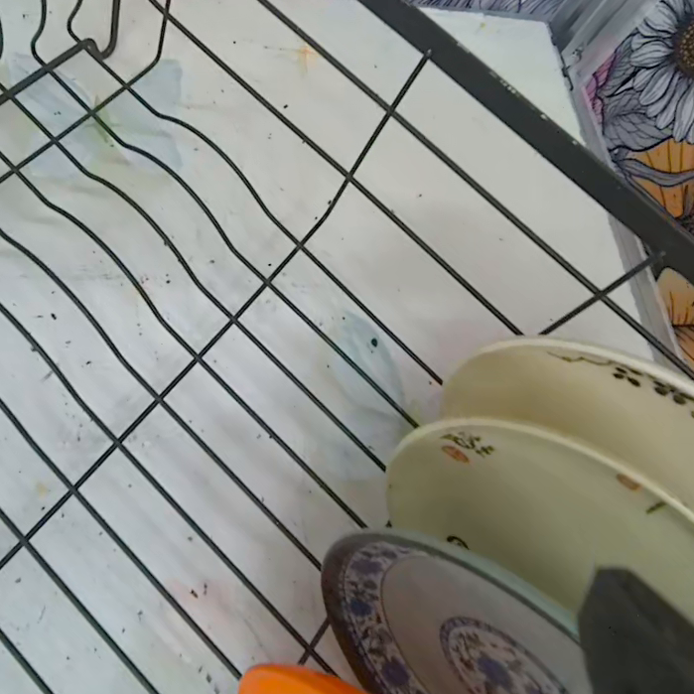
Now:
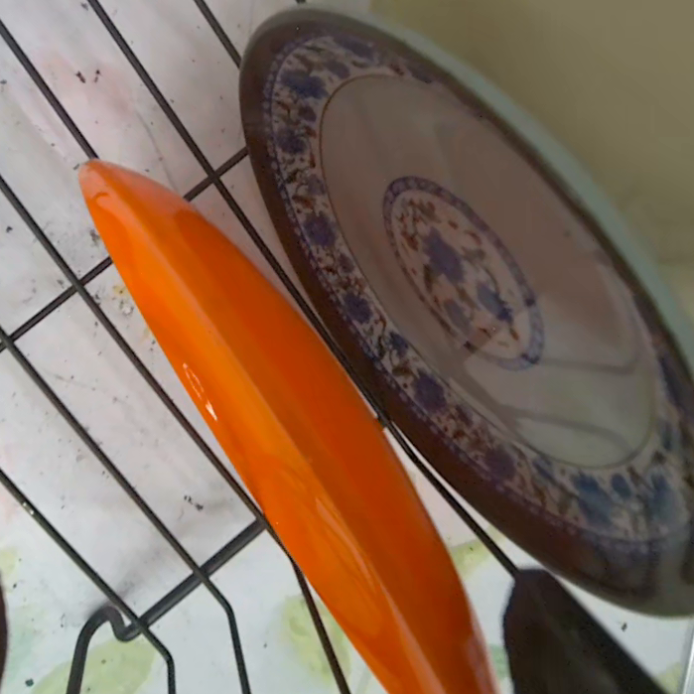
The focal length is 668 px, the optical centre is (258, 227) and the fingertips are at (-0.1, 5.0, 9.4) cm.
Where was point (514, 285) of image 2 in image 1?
[549, 681]
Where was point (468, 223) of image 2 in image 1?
[503, 642]
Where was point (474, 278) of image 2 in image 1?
[521, 683]
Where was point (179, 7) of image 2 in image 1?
[253, 521]
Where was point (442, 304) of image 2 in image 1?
out of view
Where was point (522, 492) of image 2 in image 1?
out of view
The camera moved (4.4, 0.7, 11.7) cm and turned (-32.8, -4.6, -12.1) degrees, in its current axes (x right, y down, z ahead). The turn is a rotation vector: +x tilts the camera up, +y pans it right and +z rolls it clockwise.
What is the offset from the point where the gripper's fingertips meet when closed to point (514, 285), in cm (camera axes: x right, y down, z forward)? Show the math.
Same point in image 1: (549, 681)
Lens distortion: small, but non-square pixels can throw off triangulation
Depth ≈ 14.8 cm
Right of the camera = (x - centre x) × depth / focal length = (514 - 258) × 14.8 / 668 = 5.7 cm
Down from the camera = (y - centre y) × depth / focal length = (285 - 227) × 14.8 / 668 = 1.3 cm
Offset = (right, down, depth) - fingertips = (5.7, 1.3, 14.8) - (-0.1, 5.0, 9.4) = (5.8, -3.7, 5.4) cm
Would the fingertips close on that exact spot? no
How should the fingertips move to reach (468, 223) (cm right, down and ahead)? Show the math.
Same point in image 1: (503, 642)
Lens distortion: small, but non-square pixels can throw off triangulation
Depth ≈ 15.3 cm
Right of the camera = (x - centre x) × depth / focal length = (468 - 258) × 15.3 / 668 = 4.8 cm
Down from the camera = (y - centre y) × depth / focal length = (223 - 227) × 15.3 / 668 = -0.1 cm
Offset = (right, down, depth) - fingertips = (4.8, -0.1, 15.3) - (-0.1, 5.0, 9.4) = (4.9, -5.1, 5.9) cm
Would the fingertips close on that exact spot? no
